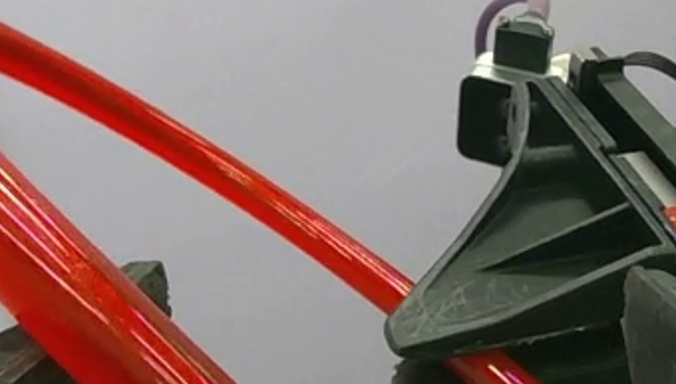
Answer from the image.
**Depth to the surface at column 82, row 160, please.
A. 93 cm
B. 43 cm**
A

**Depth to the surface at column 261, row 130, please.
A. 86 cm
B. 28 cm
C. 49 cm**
A

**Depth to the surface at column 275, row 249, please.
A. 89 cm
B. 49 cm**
A

